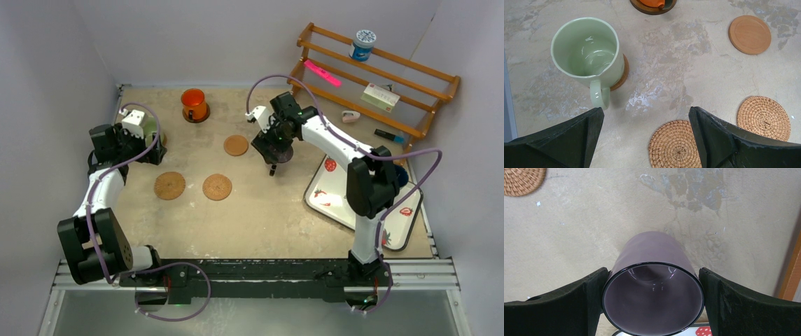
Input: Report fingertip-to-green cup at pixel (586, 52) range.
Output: 17.6 centimetres
